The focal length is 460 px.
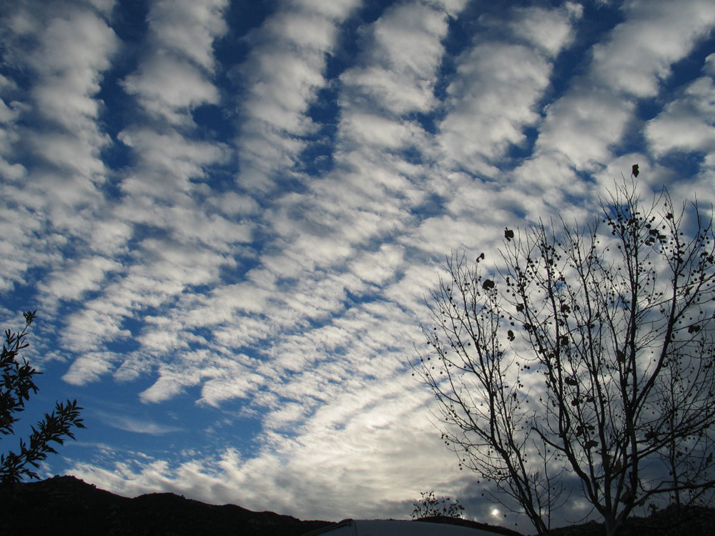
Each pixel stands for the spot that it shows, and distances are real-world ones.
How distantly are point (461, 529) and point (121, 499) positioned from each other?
843 inches

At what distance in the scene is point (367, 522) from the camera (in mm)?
8359

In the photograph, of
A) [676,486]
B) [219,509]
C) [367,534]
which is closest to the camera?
[367,534]

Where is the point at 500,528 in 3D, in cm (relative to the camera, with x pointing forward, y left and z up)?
(2545, -784, -1432)

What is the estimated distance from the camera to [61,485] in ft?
77.9

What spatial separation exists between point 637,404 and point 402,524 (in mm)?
5777

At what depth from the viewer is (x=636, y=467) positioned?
32.2ft

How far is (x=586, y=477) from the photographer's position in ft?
34.2

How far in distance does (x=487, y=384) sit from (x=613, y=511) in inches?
146

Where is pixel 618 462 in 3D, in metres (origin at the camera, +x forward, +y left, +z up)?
(10.14, -5.70, -4.25)

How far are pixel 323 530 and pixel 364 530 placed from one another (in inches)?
36.6

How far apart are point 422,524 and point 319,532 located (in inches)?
75.2

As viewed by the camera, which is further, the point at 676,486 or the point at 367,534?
the point at 676,486

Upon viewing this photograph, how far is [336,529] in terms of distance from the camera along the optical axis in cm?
826

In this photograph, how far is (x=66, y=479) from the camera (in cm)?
2453

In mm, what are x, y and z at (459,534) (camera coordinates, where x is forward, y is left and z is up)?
(8438, -1856, -4864)

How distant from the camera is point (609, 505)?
10.0 m

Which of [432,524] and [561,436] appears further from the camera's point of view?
[561,436]

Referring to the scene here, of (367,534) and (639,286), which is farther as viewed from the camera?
(639,286)

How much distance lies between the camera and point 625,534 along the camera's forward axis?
999cm

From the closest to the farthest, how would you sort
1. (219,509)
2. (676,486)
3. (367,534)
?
(367,534)
(676,486)
(219,509)

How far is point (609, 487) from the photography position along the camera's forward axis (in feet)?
33.1

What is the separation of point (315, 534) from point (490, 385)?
19.0 ft
